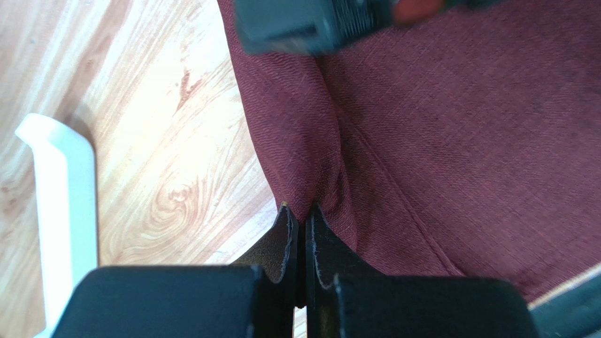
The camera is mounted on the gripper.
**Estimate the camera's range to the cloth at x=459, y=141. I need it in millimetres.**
approximately 136 millimetres

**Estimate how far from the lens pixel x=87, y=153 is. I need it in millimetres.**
approximately 198 millimetres

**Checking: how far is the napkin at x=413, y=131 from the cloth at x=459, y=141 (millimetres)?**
approximately 20 millimetres

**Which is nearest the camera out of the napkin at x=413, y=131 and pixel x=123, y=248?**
the napkin at x=413, y=131

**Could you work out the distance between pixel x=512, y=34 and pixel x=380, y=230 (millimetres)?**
approximately 101 millimetres

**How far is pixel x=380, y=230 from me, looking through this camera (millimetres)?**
approximately 152 millimetres

